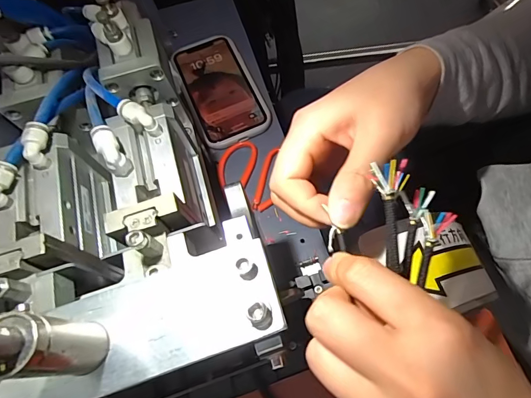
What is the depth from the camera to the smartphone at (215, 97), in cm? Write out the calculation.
Opposite edges: (201, 42), (241, 137)
Real size across the view ≈ 12.3 cm
Apparent size = √((241 − 201)² + (137 − 42)²) = 103 px
Focal length ≈ 390 px
Distance from the camera = focal length × real size / apparent size = 390 × 12.3 / 103 = 46.6 cm
